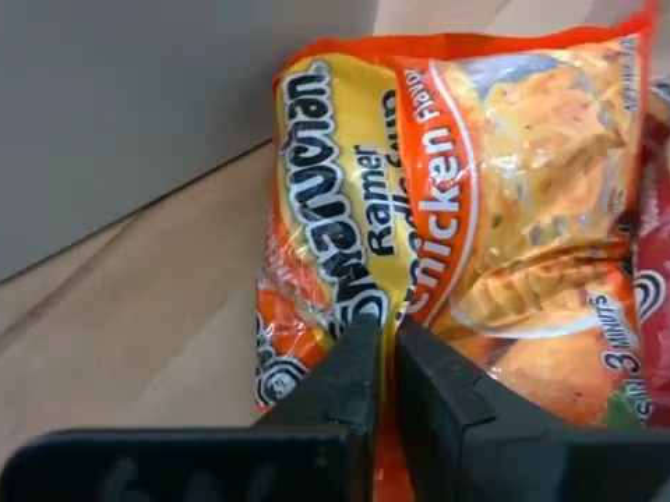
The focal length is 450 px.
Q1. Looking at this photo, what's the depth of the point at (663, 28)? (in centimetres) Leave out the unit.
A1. 19.3

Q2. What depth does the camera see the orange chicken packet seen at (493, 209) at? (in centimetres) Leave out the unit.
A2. 10.1

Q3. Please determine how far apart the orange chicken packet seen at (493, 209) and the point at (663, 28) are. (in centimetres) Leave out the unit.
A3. 16.7

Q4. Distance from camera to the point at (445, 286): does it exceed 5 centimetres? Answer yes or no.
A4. yes

